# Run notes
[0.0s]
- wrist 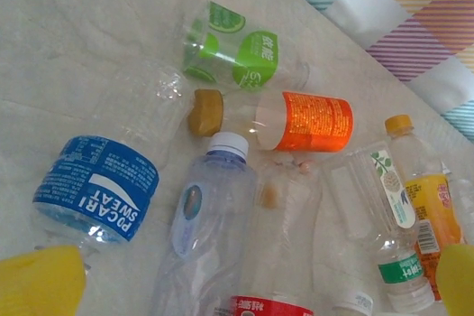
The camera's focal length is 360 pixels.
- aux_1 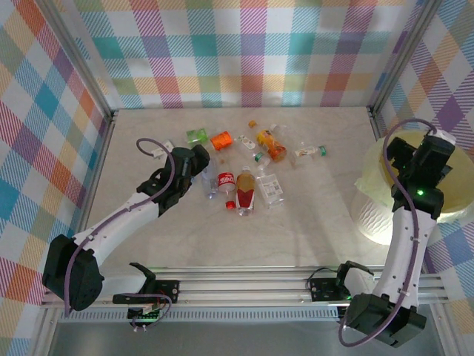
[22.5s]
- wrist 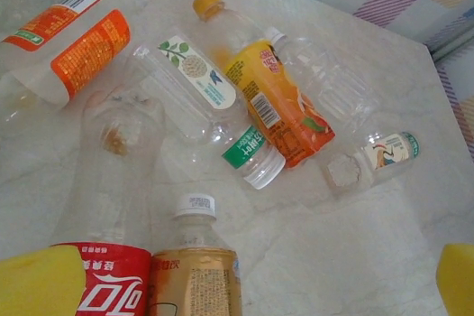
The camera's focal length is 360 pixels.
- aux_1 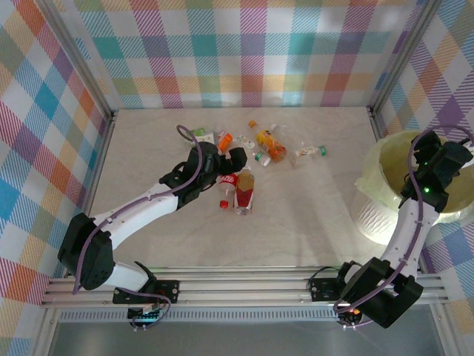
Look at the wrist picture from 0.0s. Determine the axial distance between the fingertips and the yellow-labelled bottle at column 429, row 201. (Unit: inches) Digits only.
9.3
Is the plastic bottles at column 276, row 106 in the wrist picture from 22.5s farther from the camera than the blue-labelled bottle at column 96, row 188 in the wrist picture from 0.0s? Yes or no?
Yes.
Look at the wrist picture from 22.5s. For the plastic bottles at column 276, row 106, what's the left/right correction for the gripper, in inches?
0.7 to the right
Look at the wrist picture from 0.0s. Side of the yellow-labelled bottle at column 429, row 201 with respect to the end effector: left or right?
right
